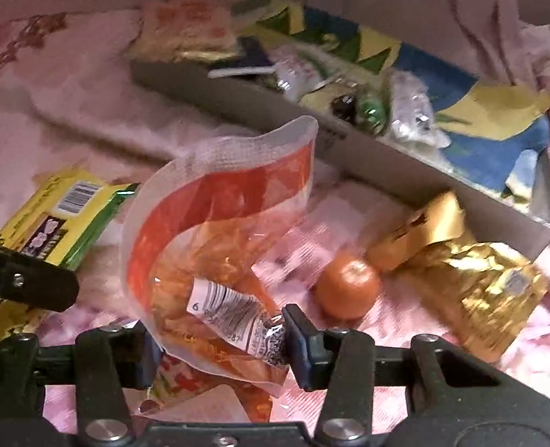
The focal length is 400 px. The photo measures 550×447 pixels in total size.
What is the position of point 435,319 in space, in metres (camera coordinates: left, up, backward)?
(-0.098, -0.057, -0.226)

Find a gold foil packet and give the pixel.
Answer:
(470, 281)

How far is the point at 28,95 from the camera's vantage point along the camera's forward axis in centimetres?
26.0

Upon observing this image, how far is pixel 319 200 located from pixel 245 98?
9.0 centimetres

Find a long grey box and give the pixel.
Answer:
[356, 146]

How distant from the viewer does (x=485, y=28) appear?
0.455m

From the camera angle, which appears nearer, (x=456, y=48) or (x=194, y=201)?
(x=194, y=201)

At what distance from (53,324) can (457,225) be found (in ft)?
0.760

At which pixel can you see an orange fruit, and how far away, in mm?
[348, 287], 210 mm

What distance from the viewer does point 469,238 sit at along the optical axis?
0.752 ft

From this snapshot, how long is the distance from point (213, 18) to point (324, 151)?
0.149 m

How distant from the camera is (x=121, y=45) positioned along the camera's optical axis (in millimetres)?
340

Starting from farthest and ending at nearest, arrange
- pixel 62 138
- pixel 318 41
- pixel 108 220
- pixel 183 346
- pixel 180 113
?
pixel 318 41
pixel 180 113
pixel 62 138
pixel 108 220
pixel 183 346

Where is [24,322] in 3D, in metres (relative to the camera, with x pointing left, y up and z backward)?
(0.104, -0.043, -0.143)

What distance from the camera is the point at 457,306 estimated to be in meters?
0.219

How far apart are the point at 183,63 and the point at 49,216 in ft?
0.547

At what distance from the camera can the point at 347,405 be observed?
65 mm

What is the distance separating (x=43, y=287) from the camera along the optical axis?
125 mm

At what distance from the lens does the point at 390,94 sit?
0.311 meters

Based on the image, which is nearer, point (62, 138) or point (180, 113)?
point (62, 138)
